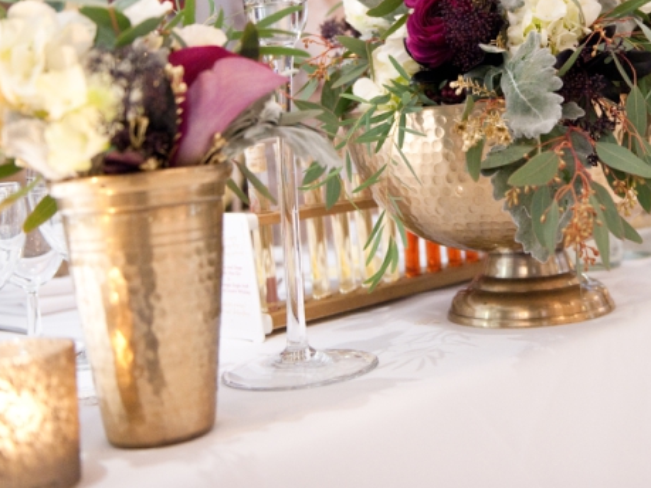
From the camera's viewpoint, the farther of the floral centerpiece at (545,57) and the gold hammered vase at (151,295) is the floral centerpiece.
Pixel (334,219) appears at a camera distance of 123 cm.
The 3D distance between pixel (604,338) and the floral centerpiece at (545,57) comes to 23 cm.
Of pixel (143,270) and pixel (604,338), nearest the camera position is pixel (143,270).
In this image, the depth of pixel (542,224) is roughly 102 cm.
